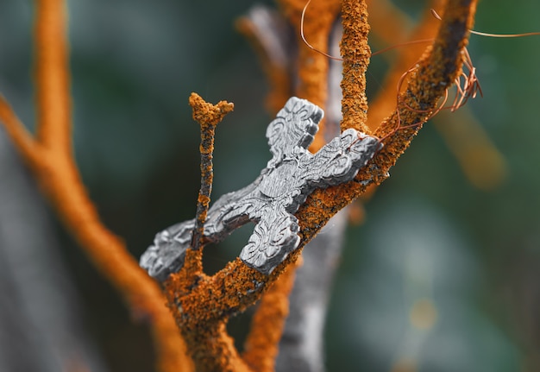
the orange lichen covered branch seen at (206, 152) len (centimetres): 2.5
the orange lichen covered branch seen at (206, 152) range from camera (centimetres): 14.0
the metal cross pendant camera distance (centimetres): 14.6
